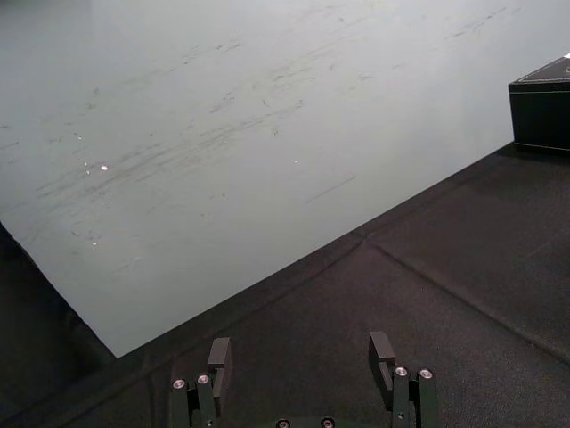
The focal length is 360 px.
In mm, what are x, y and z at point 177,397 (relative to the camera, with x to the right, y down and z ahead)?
(-44, 73, 141)

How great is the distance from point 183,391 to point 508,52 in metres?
0.898

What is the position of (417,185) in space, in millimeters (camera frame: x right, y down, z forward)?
(285, -64, 778)

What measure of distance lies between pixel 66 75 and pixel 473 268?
2.193 ft

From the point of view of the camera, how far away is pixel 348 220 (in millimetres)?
747

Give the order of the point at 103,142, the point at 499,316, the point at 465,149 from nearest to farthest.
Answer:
the point at 499,316 → the point at 103,142 → the point at 465,149

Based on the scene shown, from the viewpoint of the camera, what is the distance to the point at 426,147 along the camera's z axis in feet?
2.484

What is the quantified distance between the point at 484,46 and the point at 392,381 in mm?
807

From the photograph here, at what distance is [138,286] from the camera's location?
671 millimetres

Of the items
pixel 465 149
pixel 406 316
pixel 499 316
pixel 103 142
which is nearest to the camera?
pixel 499 316

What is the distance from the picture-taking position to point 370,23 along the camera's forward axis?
64.1 centimetres

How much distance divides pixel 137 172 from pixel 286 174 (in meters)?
0.267

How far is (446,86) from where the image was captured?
2.385 feet

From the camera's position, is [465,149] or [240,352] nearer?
[240,352]

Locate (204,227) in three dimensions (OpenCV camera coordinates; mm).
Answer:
(-158, 26, 667)

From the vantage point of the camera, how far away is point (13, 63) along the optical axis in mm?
576

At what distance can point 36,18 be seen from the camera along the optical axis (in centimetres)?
56.5

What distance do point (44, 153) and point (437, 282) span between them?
644mm

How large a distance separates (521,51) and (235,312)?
80.1 cm

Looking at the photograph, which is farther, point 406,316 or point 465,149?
point 465,149

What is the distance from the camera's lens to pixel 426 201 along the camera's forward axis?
58.8 centimetres

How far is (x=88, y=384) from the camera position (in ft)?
1.734

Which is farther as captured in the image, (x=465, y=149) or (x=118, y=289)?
(x=465, y=149)
